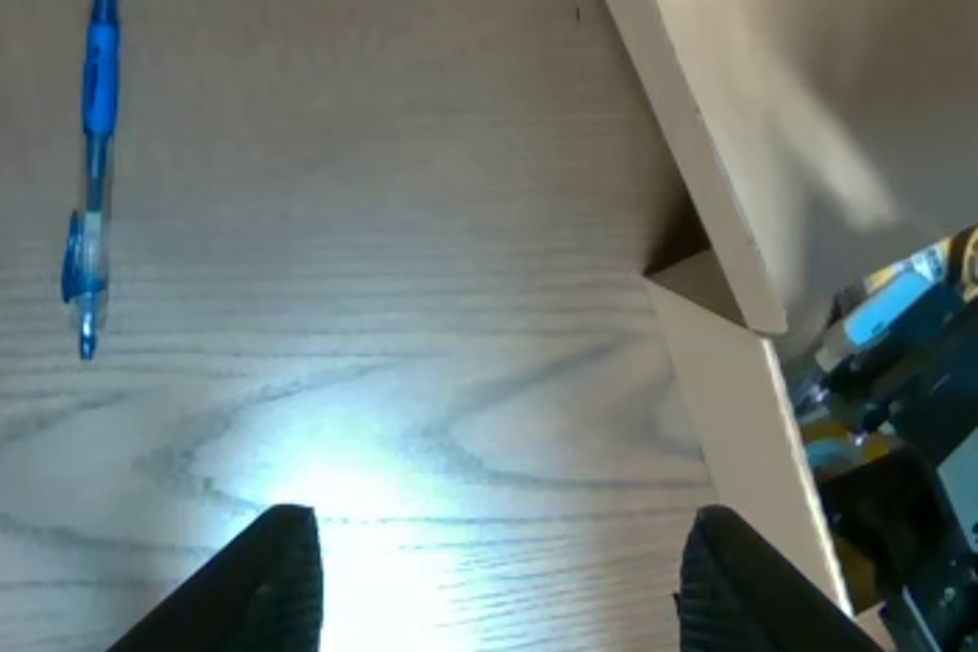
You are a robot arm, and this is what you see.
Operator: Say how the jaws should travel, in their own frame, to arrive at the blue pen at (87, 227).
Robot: 15.5 cm left / 7.8 cm down / 24.0 cm forward.
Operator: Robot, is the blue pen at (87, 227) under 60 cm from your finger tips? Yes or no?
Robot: Yes.
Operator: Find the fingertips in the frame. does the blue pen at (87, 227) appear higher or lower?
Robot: Higher.
